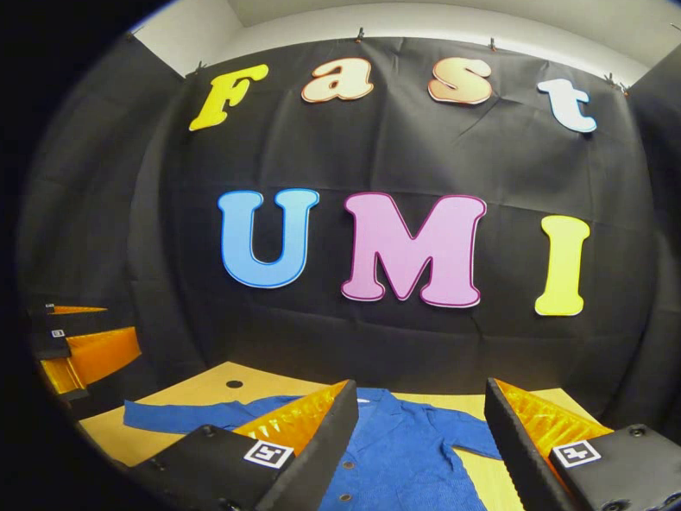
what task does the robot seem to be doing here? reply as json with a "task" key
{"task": "handling or folding a piece of clothing"}
distance from camera to the spot at (360, 186)? Tell me briefly.
Roughly 0.717 m from the viewpoint.
Checking: how far is the table seen at (211, 387) from my camera right now? Tell me briefly.
Maybe 0.669 m.
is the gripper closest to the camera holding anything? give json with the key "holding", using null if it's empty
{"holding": null}
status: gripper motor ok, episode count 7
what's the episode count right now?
the episode count is 7.
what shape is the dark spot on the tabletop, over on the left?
round, like a flattened oval
Estimate the distance from the camera to the spot at (596, 369). Tell me briefly.
Its depth is about 0.509 m.
how far the spot at (406, 263) from the spot at (230, 318)
Tell me briefly.
Close to 0.594 m.
